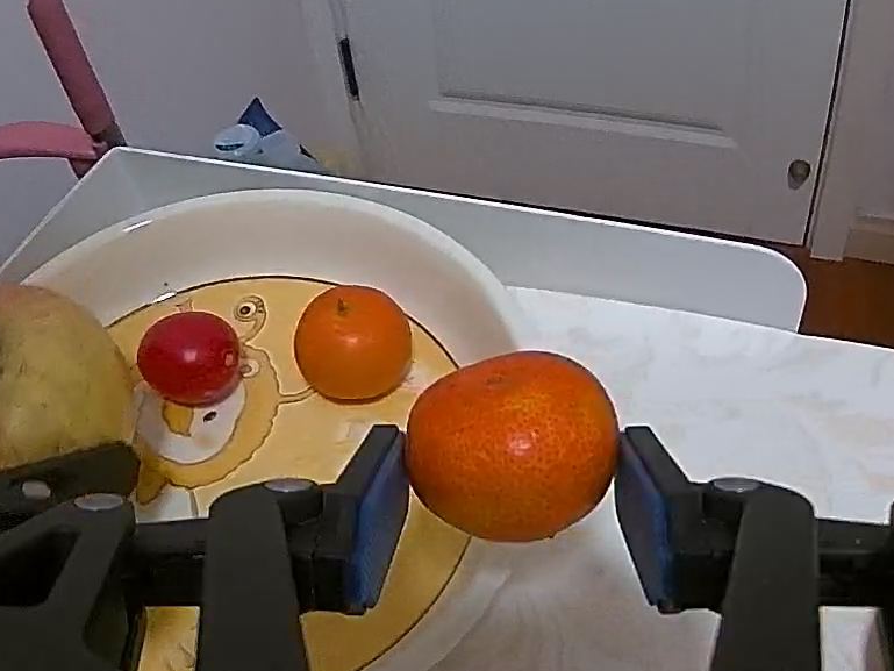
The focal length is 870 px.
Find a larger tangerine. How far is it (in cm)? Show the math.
Position in the image: (514, 445)
Edge pixels: (512, 352), (512, 542)
Size in pixels = 542 - 352 = 190 px
True size ≈ 3.0 cm
Distance from the camera = focal length * true size / size in pixels = 870 * 3.0 / 190 = 13.7 cm
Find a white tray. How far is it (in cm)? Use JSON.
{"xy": [610, 236], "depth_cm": 28.2}
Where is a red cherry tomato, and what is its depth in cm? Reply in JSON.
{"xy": [188, 358], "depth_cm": 26.0}
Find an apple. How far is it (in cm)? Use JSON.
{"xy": [12, 387], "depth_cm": 19.9}
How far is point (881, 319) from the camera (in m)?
1.26
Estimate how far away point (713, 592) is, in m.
0.10
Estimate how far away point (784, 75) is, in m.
1.17
